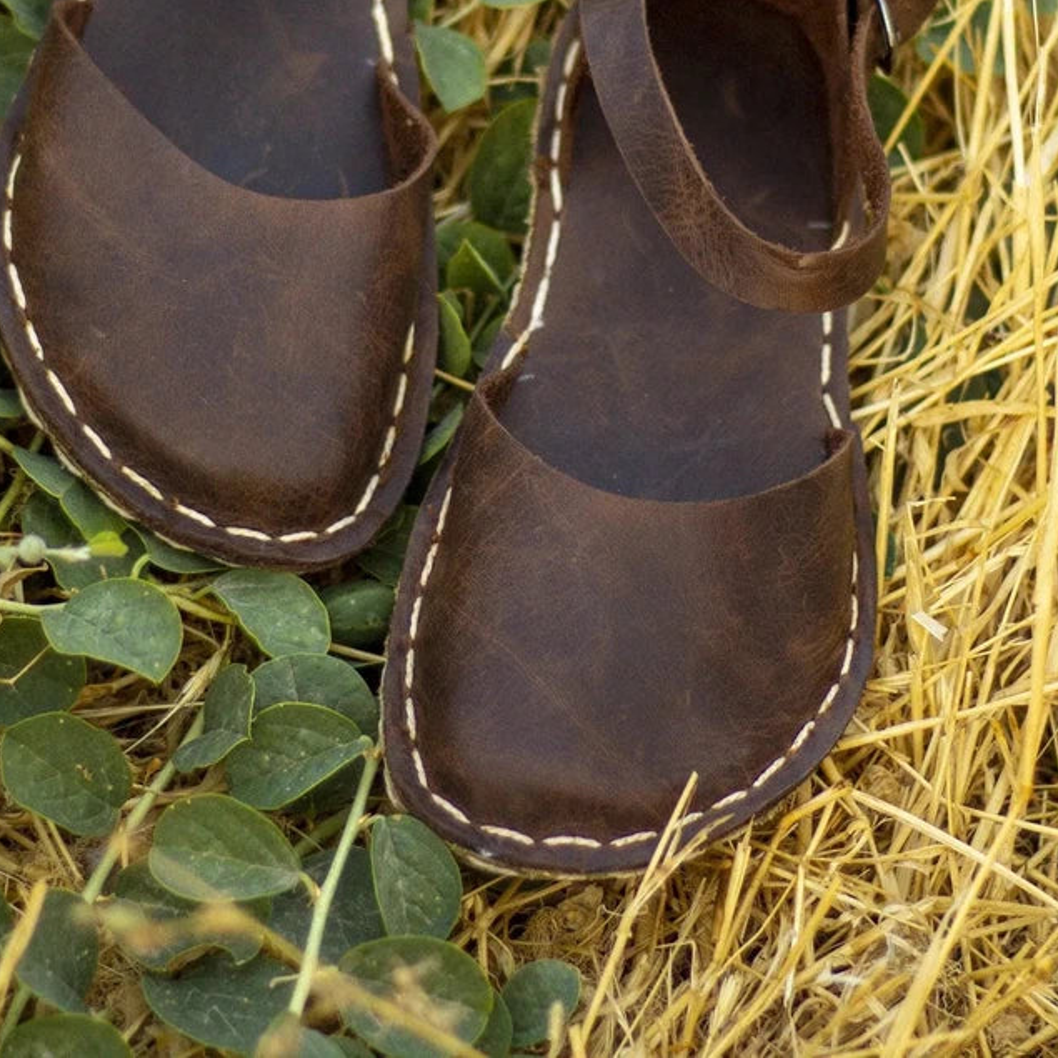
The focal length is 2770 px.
### Now find how far the brown leather sandal @ (242,67) is from the round green leaf @ (219,852).
A: 30.8 centimeters
B: 18.9 centimeters
B

### camera distance: the brown leather sandal @ (242,67) less than the round green leaf @ (219,852)?
A: No
B: Yes
A

### Determine whether the metal buckle @ (883,10) is positioned at a distance of less than 30 centimeters from the camera.
A: Yes
B: No
B

### Check whether the spot at pixel (107,638) lies at a greater depth than the spot at pixel (492,237).
A: No
B: Yes
A

### what is distance between the spot at pixel (832,598) and the metal buckle @ (883,10)
A: 26.3 centimeters
B: 6.8 centimeters
C: 51.9 centimeters
D: 13.4 centimeters
D

### How far does the spot at pixel (165,55) lie from the point of view of this shot?
A: 65.3 centimeters
B: 35.8 centimeters
C: 216.2 centimeters
D: 118.8 centimeters
A

### Measure the spot at pixel (165,55) to the spot at pixel (492,237), straight line.
A: 23.6 centimeters
B: 5.5 centimeters
C: 14.5 centimeters
D: 8.9 centimeters
D

